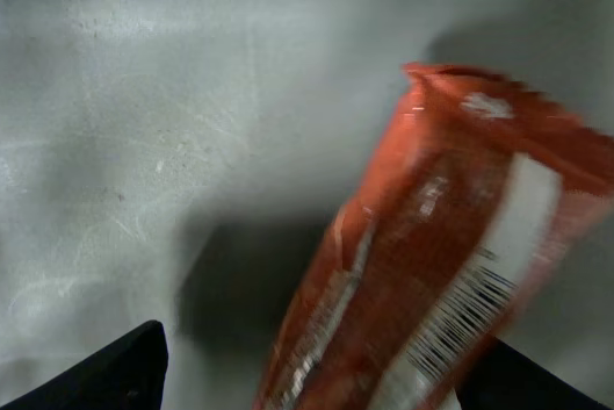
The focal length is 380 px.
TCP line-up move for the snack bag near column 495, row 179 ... Right: 4 centimetres, then up: 4 centimetres
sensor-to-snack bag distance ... 7 centimetres
